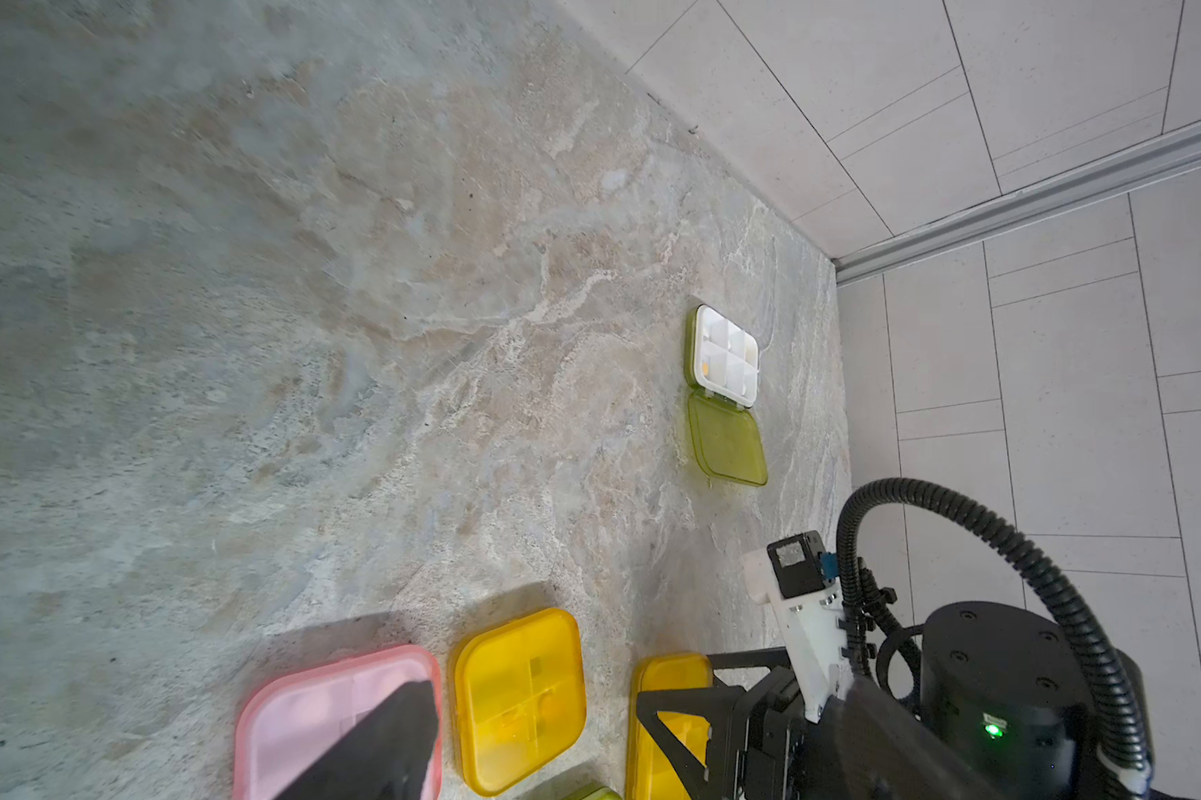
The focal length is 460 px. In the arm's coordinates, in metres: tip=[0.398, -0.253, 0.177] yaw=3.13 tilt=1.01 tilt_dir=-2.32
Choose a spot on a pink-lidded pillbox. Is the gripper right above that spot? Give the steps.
Pink-lidded pillbox: pixel (304, 710)
Where the gripper would land: (371, 613)
Error right in the picture ≈ -0.023 m
Error up in the picture ≈ -0.030 m
Picture right, in the arm's axes = (cos(yaw), sin(yaw)) = (cos(3.13), sin(3.13)) = (-1.000, 0.012)
Picture up, in the arm's axes = (-sin(yaw), cos(yaw)) = (-0.012, -1.000)
Move = error right * picture right + error up * picture up = -0.023 * (-1.000, 0.012) + (-0.030) * (-0.012, -1.000) = (0.023, 0.030) m
Target = tip + move = (0.398, -0.253) + (0.023, 0.030) = (0.421, -0.223) m
Distance to move = sqrt(0.023^2 + 0.030^2) = 0.038 m
Lined up (within 0.02 m)? 0.038 >= 0.02, so no
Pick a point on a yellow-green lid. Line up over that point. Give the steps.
Yellow-green lid: pixel (726, 437)
Where the gripper would land: (371, 613)
Error right in the picture ≈ 0.270 m
Error up in the picture ≈ 0.110 m
Picture right, in the arm's axes = (cos(yaw), sin(yaw)) = (cos(3.13), sin(3.13)) = (-1.000, 0.012)
Picture up, in the arm's axes = (-sin(yaw), cos(yaw)) = (-0.012, -1.000)
Move = error right * picture right + error up * picture up = 0.270 * (-1.000, 0.012) + 0.110 * (-0.012, -1.000) = (-0.271, -0.107) m
Target = tip + move = (0.398, -0.253) + (-0.271, -0.107) = (0.127, -0.360) m
Distance to move = sqrt((-0.271)^2 + (-0.107)^2) = 0.291 m
Already lined up (within 0.02 m)? 0.291 >= 0.02, so no
